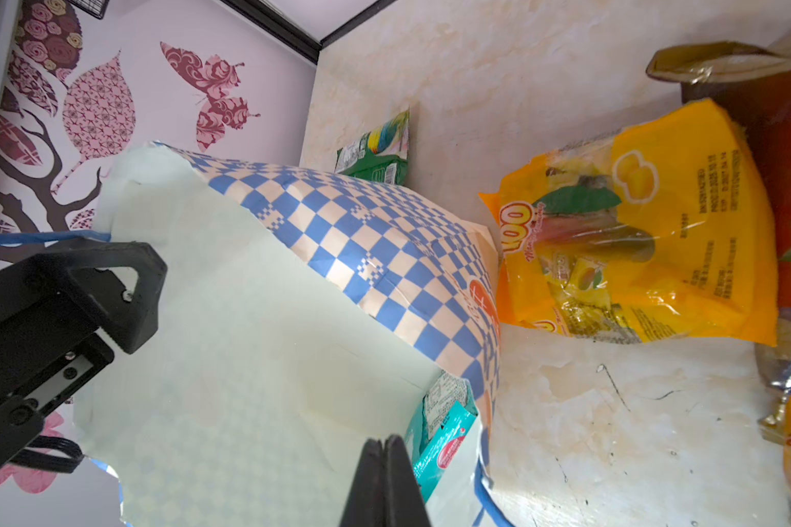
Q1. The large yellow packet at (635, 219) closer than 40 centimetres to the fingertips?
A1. yes

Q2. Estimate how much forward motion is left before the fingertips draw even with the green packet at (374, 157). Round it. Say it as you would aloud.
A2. forty-three centimetres

